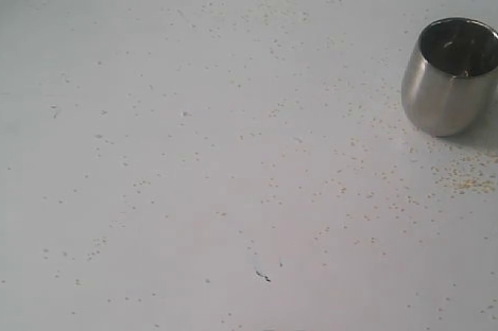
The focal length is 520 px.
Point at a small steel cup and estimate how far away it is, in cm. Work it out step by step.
Position in the image: (449, 92)
Edge pixels: (410, 62), (494, 92)
Size in pixels = sqrt((494 - 410)^2 + (92 - 62)^2) = 89 px
True size ≈ 6.9 cm
Distance = focal length * true size / size in pixels = 520 * 6.9 / 89 = 40.3 cm
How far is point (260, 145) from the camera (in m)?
0.462
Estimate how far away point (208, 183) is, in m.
0.445
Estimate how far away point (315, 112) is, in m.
0.479
